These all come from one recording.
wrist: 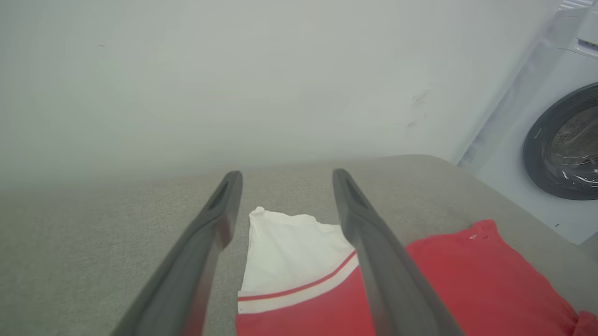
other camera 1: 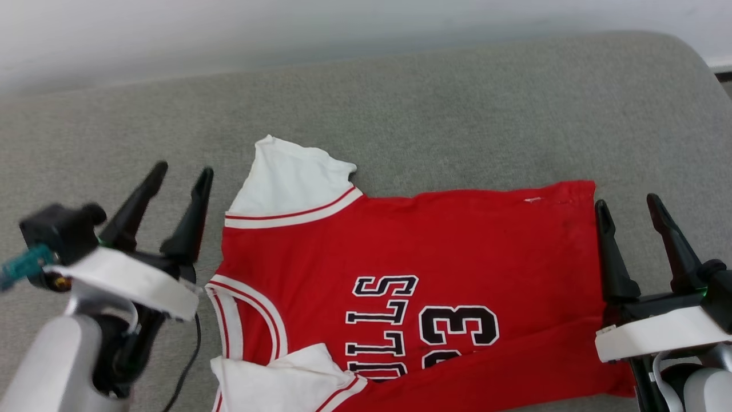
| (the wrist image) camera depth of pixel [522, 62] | 35 inches |
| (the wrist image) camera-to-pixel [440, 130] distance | 36 inches |
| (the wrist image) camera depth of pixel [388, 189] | 17 inches |
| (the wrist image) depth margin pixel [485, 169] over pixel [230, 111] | 22 inches |
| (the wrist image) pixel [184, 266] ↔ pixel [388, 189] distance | 17 inches |
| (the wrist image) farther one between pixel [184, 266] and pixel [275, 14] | Pixel [275, 14] |
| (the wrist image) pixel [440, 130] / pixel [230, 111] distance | 33 inches |
